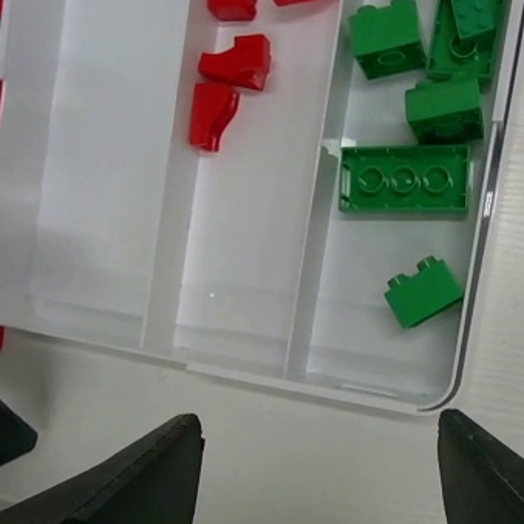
Prompt: To drag the small green square brick near x=441, y=108 toward the centre of the photo, which way should it be pulled, right or left?
Response: Left

Prompt: If this photo were rotated 360 degrees, which side would the small green square brick near x=441, y=108 be on, right or left?
Response: Right

